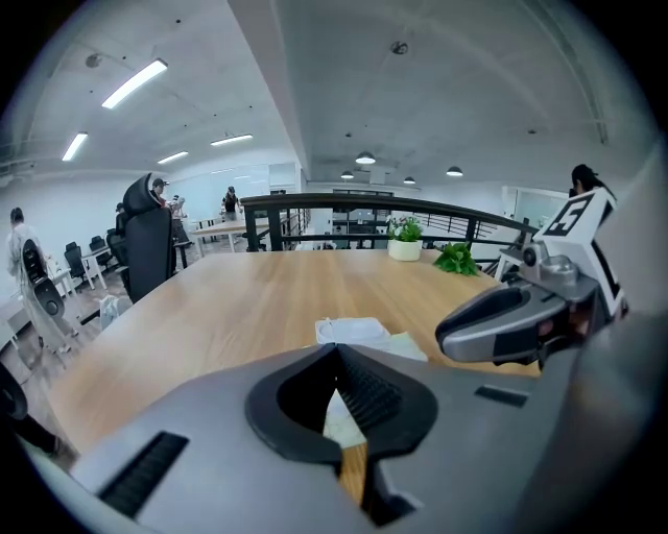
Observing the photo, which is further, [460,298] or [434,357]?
[460,298]

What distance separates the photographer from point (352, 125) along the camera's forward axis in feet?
10.936

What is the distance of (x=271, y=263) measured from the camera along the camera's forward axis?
567 mm

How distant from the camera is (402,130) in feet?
11.098

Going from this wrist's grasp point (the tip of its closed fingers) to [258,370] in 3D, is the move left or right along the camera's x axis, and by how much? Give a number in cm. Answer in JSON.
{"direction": "left", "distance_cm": 4.3}

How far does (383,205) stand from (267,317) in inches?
31.89

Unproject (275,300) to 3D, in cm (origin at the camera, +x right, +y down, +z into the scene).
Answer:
(-13.3, 7.8, 34.8)

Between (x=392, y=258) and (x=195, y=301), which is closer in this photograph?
(x=195, y=301)

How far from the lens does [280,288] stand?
0.401m

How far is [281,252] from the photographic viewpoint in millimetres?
685

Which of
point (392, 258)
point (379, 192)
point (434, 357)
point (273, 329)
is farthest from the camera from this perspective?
point (379, 192)

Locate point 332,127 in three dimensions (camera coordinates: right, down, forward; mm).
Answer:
(-11, -3750, 3428)

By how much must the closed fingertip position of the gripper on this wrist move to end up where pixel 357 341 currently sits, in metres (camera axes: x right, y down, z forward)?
(0.021, 0.034, 0.063)

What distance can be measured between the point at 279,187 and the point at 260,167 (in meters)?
0.875

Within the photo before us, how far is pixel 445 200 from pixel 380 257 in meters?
6.307

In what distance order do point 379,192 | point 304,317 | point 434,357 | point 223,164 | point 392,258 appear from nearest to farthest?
1. point 434,357
2. point 304,317
3. point 392,258
4. point 223,164
5. point 379,192

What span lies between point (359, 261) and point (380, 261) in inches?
3.27

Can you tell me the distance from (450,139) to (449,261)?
5480 mm

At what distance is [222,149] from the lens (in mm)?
3503

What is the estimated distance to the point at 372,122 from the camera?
316.8 cm

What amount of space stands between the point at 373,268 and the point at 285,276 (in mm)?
290

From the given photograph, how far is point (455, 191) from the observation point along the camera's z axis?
4.471 metres

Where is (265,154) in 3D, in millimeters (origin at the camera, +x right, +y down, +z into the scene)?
(-2003, -3354, 3920)

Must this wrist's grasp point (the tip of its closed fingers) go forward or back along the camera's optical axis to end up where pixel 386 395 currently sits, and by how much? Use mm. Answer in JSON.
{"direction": "back", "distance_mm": 54}

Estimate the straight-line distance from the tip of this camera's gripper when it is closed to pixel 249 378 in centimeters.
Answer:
7.0

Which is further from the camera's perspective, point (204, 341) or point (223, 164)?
point (223, 164)

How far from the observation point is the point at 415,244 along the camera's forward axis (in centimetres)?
60.1
